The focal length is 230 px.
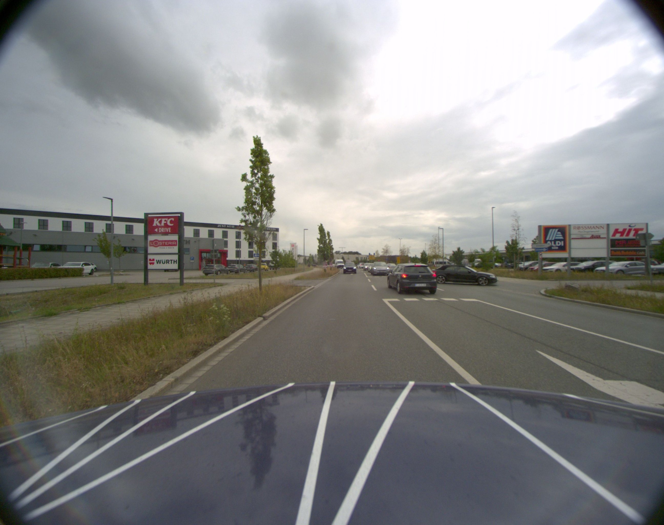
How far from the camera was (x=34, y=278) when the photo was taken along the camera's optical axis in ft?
70.4

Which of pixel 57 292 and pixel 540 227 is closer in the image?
pixel 57 292

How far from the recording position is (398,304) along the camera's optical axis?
8938 millimetres

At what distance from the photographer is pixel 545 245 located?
1862 centimetres

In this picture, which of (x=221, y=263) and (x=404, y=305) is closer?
(x=404, y=305)

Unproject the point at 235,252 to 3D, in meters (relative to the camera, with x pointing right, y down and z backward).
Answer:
(-32.76, -4.16, -78.24)

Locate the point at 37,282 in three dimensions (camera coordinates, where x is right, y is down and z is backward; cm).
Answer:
(-2492, 148, -1964)

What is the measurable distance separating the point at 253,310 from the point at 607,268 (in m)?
28.1

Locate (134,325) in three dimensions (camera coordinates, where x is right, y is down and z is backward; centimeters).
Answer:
(-487, 147, -573)

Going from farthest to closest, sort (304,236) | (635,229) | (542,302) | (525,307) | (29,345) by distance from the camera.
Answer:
(304,236) > (635,229) > (542,302) > (525,307) > (29,345)

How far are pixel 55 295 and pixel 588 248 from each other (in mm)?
36653

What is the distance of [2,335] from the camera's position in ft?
17.0

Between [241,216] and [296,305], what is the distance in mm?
4580

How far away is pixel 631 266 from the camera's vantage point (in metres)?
22.2

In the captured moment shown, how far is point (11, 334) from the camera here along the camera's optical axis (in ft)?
17.3

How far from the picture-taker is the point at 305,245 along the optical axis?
39.6 m

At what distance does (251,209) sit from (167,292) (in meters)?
6.13

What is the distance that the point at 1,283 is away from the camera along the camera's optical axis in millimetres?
19031

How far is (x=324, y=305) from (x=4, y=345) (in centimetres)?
760

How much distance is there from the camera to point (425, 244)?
46.7m

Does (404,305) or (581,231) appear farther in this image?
(581,231)

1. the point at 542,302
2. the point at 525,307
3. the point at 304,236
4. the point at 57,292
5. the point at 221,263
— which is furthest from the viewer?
the point at 221,263

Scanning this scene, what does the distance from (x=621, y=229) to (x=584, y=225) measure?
272 cm
